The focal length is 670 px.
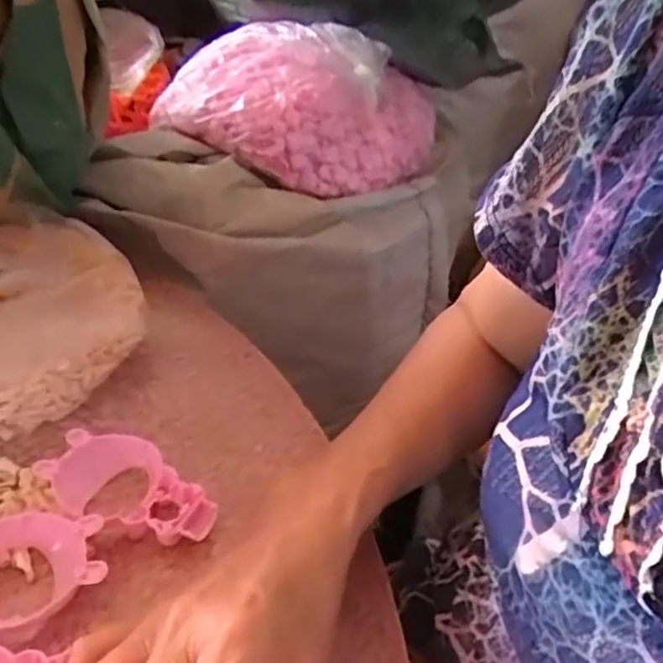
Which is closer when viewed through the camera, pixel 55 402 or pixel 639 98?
pixel 639 98

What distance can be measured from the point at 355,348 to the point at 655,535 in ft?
1.75

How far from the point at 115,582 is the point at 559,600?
0.23 m

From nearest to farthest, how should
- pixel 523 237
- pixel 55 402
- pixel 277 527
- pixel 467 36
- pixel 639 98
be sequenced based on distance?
pixel 639 98 → pixel 277 527 → pixel 523 237 → pixel 55 402 → pixel 467 36

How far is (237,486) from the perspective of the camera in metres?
0.41

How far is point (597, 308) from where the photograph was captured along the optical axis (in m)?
0.24

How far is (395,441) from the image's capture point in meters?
0.36

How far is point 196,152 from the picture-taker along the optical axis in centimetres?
67.8

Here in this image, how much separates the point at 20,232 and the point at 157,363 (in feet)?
0.54

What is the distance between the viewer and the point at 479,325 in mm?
423

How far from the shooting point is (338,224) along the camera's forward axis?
665 mm

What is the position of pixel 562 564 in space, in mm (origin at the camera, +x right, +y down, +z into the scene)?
(92, 93, 265)

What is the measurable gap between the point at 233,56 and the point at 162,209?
23.2 cm

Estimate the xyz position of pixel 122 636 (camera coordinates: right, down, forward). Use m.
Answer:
(-0.085, 0.125, 0.273)

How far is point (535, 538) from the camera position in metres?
0.28

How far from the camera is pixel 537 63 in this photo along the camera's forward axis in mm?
1085

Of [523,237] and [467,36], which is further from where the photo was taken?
[467,36]

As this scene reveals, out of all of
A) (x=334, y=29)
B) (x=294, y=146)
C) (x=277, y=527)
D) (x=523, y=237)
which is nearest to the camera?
(x=277, y=527)

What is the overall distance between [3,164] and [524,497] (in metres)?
0.51

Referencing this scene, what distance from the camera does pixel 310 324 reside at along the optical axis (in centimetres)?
67.9

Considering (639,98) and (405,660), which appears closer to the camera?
(639,98)

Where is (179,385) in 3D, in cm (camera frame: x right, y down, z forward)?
(-11.1, 3.9, 48.5)
